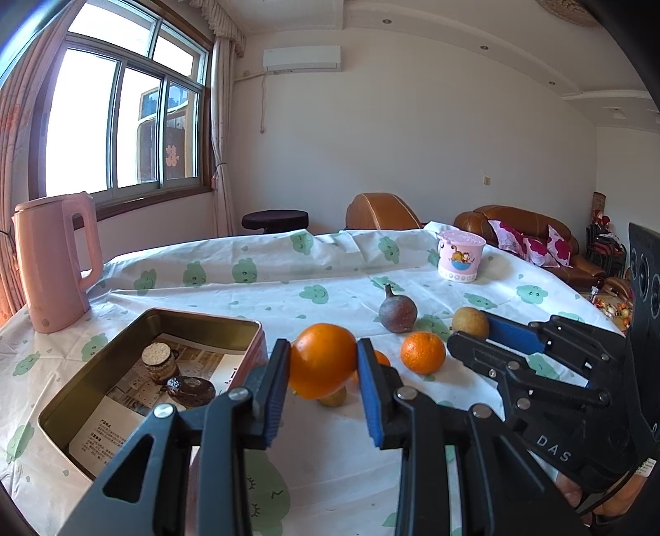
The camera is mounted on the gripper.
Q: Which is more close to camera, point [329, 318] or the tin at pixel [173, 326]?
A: The tin at pixel [173, 326]
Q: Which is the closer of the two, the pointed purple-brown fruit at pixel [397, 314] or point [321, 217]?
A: The pointed purple-brown fruit at pixel [397, 314]
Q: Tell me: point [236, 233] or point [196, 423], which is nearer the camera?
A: Point [196, 423]
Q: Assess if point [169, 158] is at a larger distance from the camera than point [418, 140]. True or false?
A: False
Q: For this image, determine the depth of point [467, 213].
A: Approx. 2.33 m
